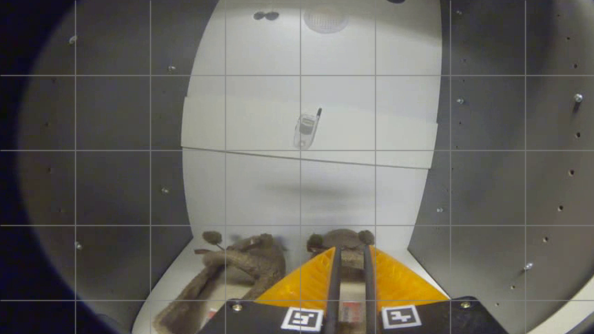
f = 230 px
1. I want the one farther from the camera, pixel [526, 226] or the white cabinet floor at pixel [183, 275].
The white cabinet floor at pixel [183, 275].
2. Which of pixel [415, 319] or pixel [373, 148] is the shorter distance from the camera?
Pixel [415, 319].
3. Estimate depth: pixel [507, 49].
Approximately 115 millimeters.
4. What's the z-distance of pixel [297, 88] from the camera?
Approximately 263 millimeters.
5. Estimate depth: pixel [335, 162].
Approximately 280 millimeters.
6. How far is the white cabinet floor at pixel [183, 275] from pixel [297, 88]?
Approximately 298 millimeters.
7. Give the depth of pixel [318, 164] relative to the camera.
Approximately 281 millimeters.
